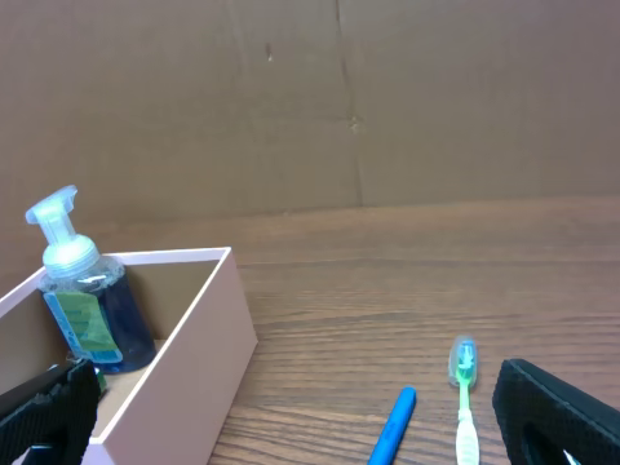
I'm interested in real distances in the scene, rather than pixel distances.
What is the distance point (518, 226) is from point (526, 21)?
0.237 meters

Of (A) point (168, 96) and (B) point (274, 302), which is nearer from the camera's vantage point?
(B) point (274, 302)

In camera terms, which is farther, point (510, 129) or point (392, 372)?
point (510, 129)

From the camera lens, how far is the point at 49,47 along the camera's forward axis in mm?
618

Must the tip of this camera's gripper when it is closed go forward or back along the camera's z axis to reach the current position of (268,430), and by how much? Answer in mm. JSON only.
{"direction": "forward", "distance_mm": 212}

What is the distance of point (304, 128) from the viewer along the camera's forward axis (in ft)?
1.963

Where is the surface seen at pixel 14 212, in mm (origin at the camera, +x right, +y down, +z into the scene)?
(-583, -40, 795)

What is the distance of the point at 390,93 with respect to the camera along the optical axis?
554mm

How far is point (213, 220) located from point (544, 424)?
2.122 ft

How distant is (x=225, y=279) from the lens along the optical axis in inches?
13.22

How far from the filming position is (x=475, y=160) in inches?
22.48

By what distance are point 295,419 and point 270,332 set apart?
10.8cm

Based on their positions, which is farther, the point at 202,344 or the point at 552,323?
the point at 552,323

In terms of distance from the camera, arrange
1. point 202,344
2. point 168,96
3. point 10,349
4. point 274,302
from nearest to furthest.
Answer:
point 202,344 < point 10,349 < point 274,302 < point 168,96

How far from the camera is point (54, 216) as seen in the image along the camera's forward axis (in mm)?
327

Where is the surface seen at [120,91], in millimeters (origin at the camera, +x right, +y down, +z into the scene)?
(-291, -218, 628)

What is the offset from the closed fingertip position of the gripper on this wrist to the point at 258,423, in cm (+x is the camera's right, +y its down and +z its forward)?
(-3.4, 10.9, 21.9)

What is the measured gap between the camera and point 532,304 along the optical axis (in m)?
0.385

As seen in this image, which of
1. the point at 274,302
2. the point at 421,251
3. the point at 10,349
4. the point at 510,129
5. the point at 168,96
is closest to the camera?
the point at 10,349

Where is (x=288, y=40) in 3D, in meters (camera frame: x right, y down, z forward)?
(-0.028, -0.253, 0.548)

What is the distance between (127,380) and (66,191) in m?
0.178

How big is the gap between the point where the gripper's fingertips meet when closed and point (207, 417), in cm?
22.9

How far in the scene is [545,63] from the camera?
1.650ft

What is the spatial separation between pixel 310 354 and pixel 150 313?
0.163 metres

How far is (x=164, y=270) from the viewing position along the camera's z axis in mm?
375

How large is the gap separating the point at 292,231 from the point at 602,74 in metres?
0.420

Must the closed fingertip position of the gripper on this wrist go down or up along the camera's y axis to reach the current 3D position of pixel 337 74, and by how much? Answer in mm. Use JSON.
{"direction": "up", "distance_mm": 244}
